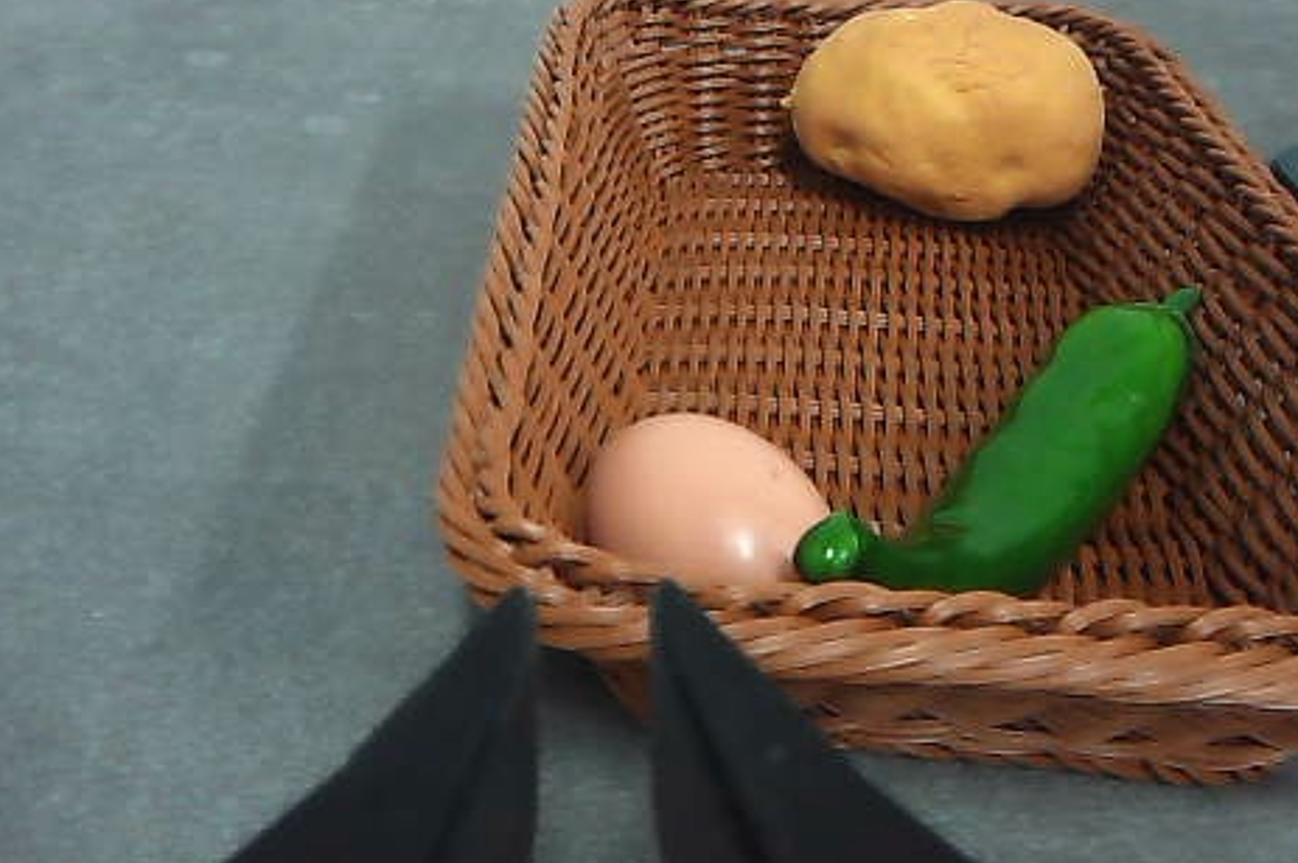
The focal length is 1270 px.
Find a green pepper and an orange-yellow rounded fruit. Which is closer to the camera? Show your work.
Green pepper: pixel (1038, 458), depth: about 27.2 cm
Orange-yellow rounded fruit: pixel (946, 107), depth: about 37.0 cm
Comparison: 27.2 < 37.0
Closer: green pepper
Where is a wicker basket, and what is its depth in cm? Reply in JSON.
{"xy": [604, 205], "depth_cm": 35.2}
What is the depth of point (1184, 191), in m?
0.348
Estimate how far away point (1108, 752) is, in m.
0.238
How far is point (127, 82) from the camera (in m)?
0.502
